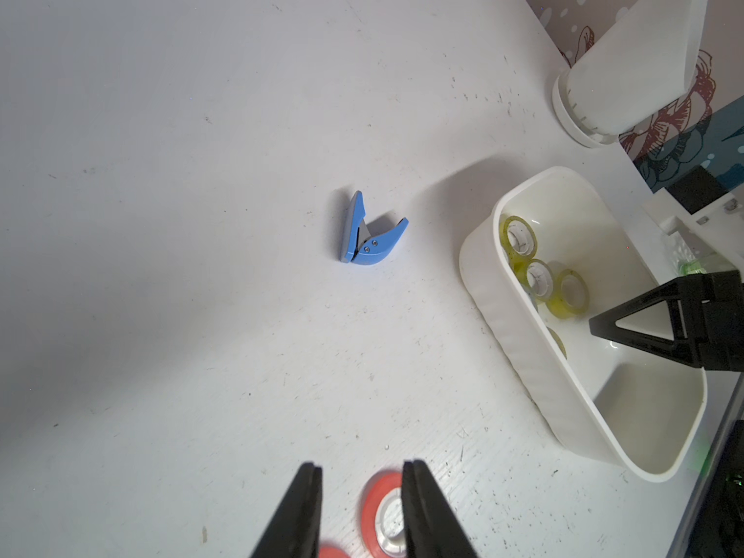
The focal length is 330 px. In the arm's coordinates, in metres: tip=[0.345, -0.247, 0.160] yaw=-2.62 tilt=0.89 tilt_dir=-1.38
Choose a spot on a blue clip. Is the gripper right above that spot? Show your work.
Blue clip: at (365, 247)
Where the gripper would land: (286, 441)
Offset right in the image ≈ 0.048 m
Offset up in the image ≈ 0.132 m
Image right, in the arm's axes = (cos(yaw), sin(yaw)) = (cos(-2.62), sin(-2.62)) = (-0.867, -0.498)
Image up, in the arm's axes = (-sin(yaw), cos(yaw)) = (0.498, -0.867)
Move = offset right × image right + offset up × image up = 0.048 × (-0.867, -0.498) + 0.132 × (0.498, -0.867) = (0.024, -0.138) m
Target = tip + move = (0.345, -0.247) + (0.024, -0.138) = (0.369, -0.385) m
Length of the move = √(0.024² + (-0.138)²) = 0.140 m
Lined up (within 0.02 m)? 0.140 ≥ 0.02, so no
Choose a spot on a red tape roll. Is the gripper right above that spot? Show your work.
Red tape roll: at (368, 536)
Where the gripper would land: (286, 441)
Offset right in the image ≈ 0.059 m
Offset up in the image ≈ -0.057 m
Image right, in the arm's axes = (cos(yaw), sin(yaw)) = (cos(-2.62), sin(-2.62)) = (-0.867, -0.498)
Image up, in the arm's axes = (-sin(yaw), cos(yaw)) = (0.498, -0.867)
Move = offset right × image right + offset up × image up = 0.059 × (-0.867, -0.498) + (-0.057) × (0.498, -0.867) = (-0.080, 0.020) m
Target = tip + move = (0.345, -0.247) + (-0.080, 0.020) = (0.265, -0.227) m
Length of the move = √((-0.080)² + 0.020²) = 0.082 m
Lined up (within 0.02 m)? 0.082 ≥ 0.02, so no
